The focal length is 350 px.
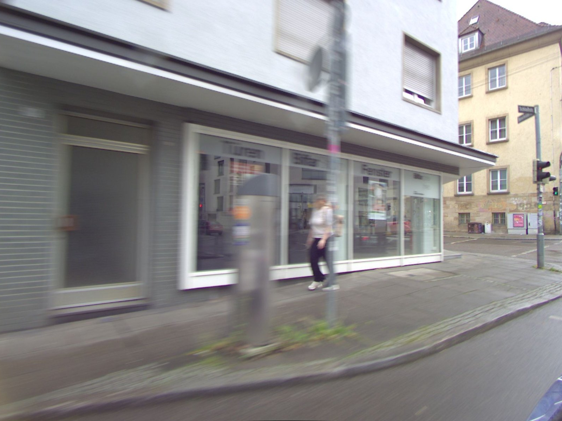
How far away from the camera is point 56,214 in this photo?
4411mm

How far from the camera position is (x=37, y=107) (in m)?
4.27

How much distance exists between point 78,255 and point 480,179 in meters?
28.5

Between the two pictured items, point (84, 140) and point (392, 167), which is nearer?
point (84, 140)

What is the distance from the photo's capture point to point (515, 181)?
2479 centimetres

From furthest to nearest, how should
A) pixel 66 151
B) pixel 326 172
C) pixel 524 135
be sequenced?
pixel 524 135, pixel 326 172, pixel 66 151

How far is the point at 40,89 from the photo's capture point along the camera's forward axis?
14.1 feet

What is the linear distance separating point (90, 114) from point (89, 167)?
0.70m

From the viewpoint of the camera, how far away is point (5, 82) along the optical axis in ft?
13.4

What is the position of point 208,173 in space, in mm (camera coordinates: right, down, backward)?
(-1775, -878, -8594)

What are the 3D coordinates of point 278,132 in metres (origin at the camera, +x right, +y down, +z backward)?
(-0.04, -1.37, -6.29)

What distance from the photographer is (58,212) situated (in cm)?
459

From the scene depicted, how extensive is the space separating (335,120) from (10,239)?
4016 mm

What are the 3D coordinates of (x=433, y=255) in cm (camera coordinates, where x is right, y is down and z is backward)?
(407, 116, -918)

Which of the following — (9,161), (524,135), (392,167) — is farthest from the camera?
(524,135)

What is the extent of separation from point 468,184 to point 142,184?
31.2 metres

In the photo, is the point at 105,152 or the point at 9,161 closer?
the point at 9,161

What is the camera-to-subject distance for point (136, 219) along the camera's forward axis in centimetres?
521

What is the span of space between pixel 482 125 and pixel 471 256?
67.2 feet

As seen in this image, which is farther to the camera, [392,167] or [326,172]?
[392,167]

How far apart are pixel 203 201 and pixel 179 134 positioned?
2777 cm

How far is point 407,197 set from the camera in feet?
27.9

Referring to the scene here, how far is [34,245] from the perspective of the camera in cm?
421
